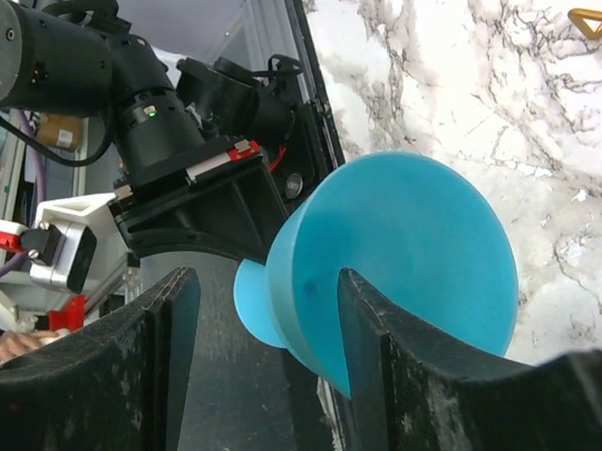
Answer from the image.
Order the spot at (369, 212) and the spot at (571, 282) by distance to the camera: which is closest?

spot at (369, 212)

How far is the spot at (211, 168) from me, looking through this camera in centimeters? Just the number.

27.1

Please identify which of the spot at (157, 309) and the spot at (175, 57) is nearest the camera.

spot at (157, 309)

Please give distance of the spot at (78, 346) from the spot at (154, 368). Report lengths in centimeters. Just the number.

2.0

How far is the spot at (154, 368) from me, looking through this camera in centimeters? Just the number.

9.4

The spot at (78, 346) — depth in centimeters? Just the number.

7.9

